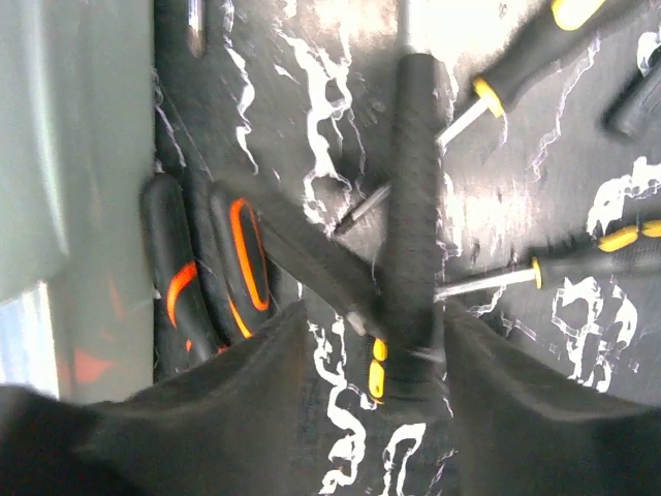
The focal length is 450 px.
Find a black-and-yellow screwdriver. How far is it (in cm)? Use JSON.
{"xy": [569, 21], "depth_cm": 19.9}
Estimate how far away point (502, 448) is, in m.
0.074
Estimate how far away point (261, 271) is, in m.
0.228
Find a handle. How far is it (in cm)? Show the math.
Location: (234, 219)
Edges: (222, 262), (264, 256)
Apparent span = sqrt((264 - 222)**2 + (262 - 256)**2) = 42 px
True span ~ 2.1 cm
Distance = focal length * true span / apparent span = 450 * 2.1 / 42 = 22.5 cm
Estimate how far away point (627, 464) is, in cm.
4.3
